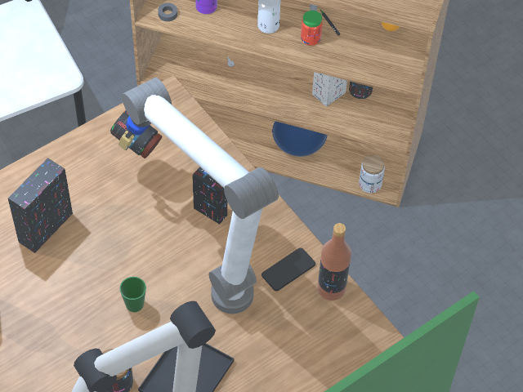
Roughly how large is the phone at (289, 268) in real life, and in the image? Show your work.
Real span ≈ 13.5 cm
Edge pixels: (268, 283), (308, 256)
Apparent span = √((308 − 268)² + (283 − 256)²) = 48 px
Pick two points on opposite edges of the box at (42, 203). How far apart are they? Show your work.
Real span ≈ 19.8 cm
Edge pixels: (16, 231), (67, 178)
Apparent span = √((67 − 16)² + (231 − 178)²) = 74 px
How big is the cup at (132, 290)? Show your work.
Real span ≈ 9.0 cm
Edge pixels: (132, 277), (132, 311)
Apparent span = 311 − 277 = 34 px
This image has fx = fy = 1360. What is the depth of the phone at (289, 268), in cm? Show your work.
Depth = focal length × real span / apparent span = 1360 × 13.5 / 48 = 382.5 cm
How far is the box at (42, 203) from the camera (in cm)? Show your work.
Depth = focal length × real span / apparent span = 1360 × 19.8 / 74 = 363.9 cm
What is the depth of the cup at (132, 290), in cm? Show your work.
Depth = focal length × real span / apparent span = 1360 × 9.0 / 34 = 360.0 cm
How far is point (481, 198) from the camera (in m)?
4.540
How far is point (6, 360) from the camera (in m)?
3.482
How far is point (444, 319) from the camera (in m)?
3.052
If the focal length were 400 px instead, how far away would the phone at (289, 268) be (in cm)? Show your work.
Depth = focal length × real span / apparent span = 400 × 13.5 / 48 = 112.5 cm
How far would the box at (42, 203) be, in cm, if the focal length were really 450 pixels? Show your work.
Depth = focal length × real span / apparent span = 450 × 19.8 / 74 = 120.4 cm
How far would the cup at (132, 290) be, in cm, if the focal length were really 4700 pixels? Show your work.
Depth = focal length × real span / apparent span = 4700 × 9.0 / 34 = 1244.1 cm
